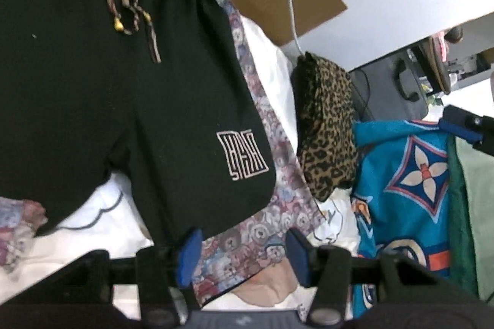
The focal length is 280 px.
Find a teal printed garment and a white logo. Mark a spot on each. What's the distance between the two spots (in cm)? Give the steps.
Teal printed garment: at (405, 189), depth ≈ 63.4 cm
White logo: at (242, 155), depth ≈ 44.5 cm
Offset across the image ≈ 42.3 cm
Depth offset = 63.4 - 44.5 = 18.9 cm
Distance = √(offset across the image² + depth offset²) = √(42.3² + 18.9²) = 46.3 cm
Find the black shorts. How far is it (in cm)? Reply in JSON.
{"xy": [102, 113], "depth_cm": 28.7}
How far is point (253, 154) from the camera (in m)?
0.46
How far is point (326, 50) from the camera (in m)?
0.70
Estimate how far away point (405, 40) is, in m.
0.63
